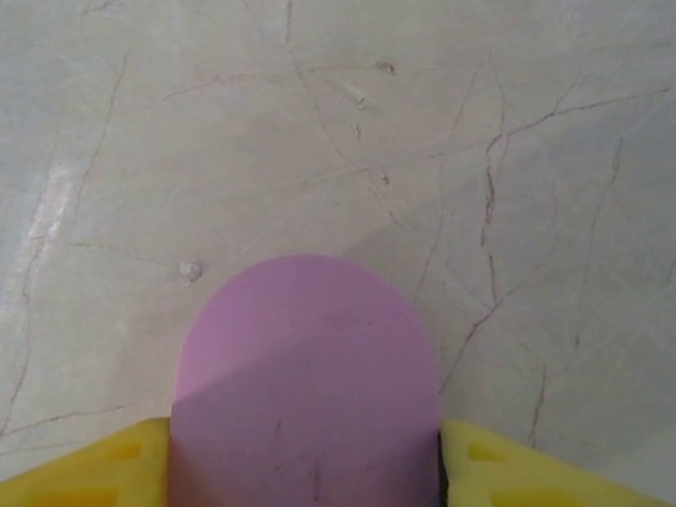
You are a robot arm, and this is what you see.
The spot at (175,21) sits 4.8 in from the camera.
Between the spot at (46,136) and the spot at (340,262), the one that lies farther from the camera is the spot at (46,136).
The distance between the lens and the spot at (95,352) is 4.2 in.
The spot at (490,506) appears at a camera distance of 2.7 in.
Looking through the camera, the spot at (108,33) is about 4.7 in away.
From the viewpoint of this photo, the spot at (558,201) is 4.9 in away.
